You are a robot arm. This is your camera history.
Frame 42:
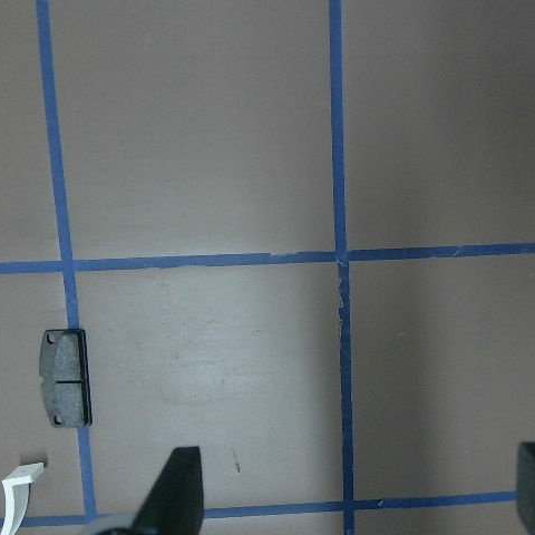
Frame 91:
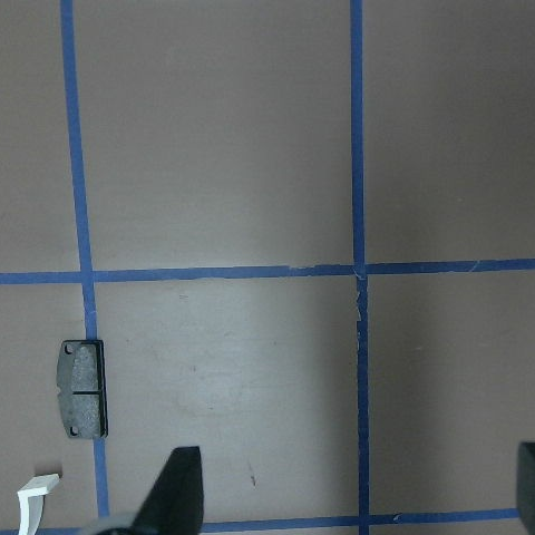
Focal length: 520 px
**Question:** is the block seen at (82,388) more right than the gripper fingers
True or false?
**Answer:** false

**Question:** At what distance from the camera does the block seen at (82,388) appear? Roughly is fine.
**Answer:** about 46 cm

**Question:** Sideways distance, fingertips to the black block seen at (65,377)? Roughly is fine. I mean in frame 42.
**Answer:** left 24 cm

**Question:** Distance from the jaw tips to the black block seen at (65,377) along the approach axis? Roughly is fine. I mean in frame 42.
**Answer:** about 29 cm

